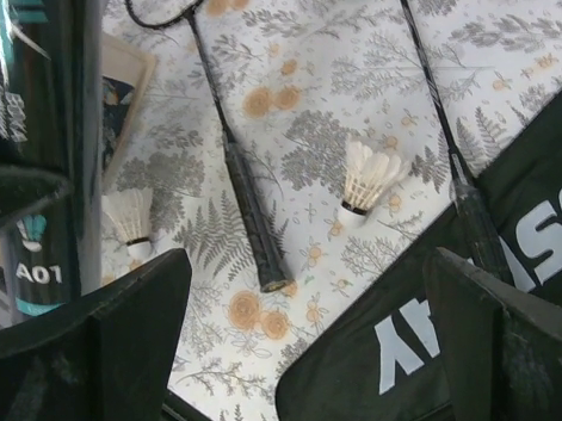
Of the surface at (139, 315) and the surface at (420, 141), nearest the camera position is the surface at (139, 315).
From where the picture was taken, the surface at (522, 148) is about 14.9in away.
The distance from the camera to the surface at (419, 10) is 18.5in.
From where the picture was taken, the surface at (154, 183) is about 23.9in away.
From where the picture was taken, the surface at (50, 173) is about 10.9in away.
In camera coordinates, the surface at (394, 338) has a depth of 15.4in.
The distance from the surface at (50, 173) to the surface at (154, 183) is 13.1in.
